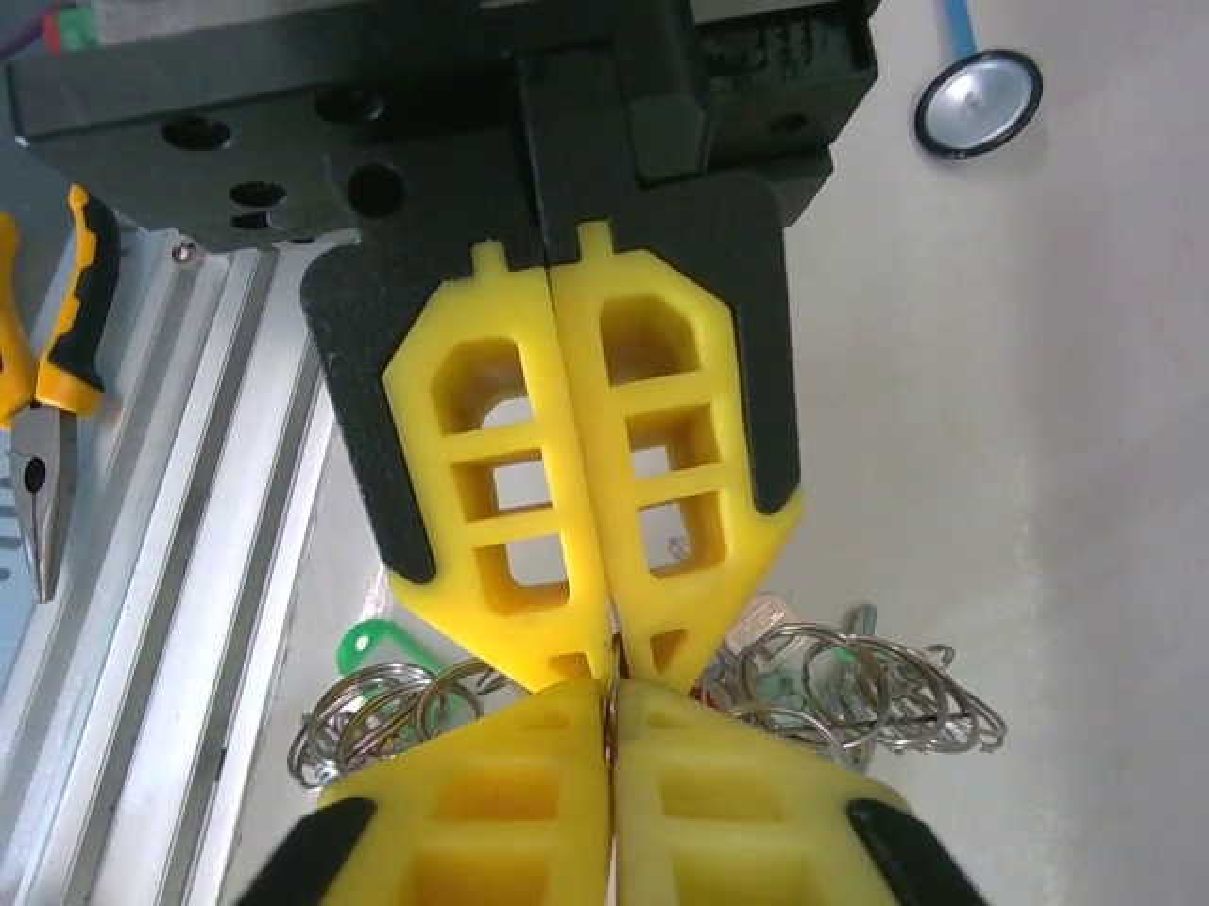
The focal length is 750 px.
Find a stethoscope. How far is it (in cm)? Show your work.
Pixel: (985, 99)
Edges: (939, 75), (1037, 101)
Apparent size = sqrt((1037 - 939)^2 + (101 - 75)^2) = 101 px
Actual size ≈ 4.1 cm
Depth = focal length * actual size / apparent size = 750 * 4.1 / 101 = 30.4 cm
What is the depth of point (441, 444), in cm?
8.7
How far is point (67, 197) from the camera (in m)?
0.302
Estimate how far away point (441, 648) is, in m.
0.244
